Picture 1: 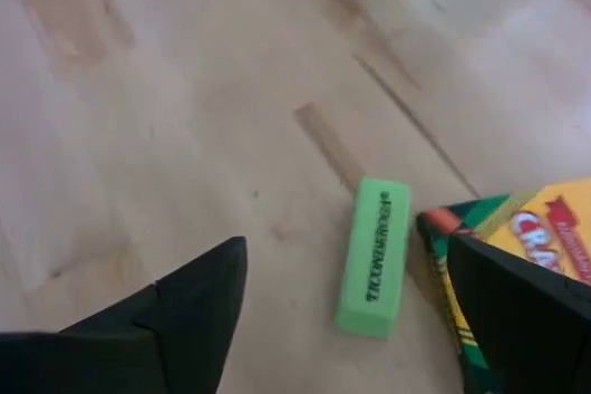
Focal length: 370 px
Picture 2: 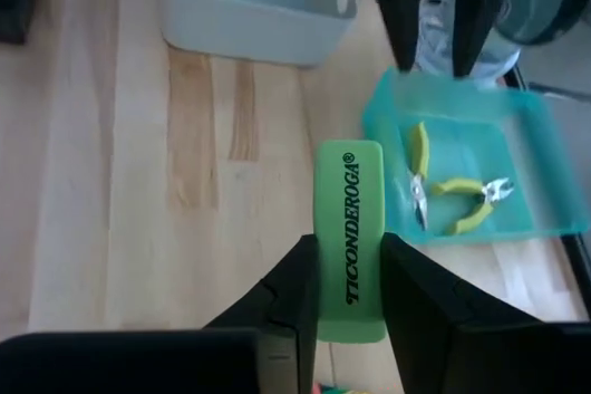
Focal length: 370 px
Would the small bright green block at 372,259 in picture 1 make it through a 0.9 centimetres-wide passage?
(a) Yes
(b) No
(b) No

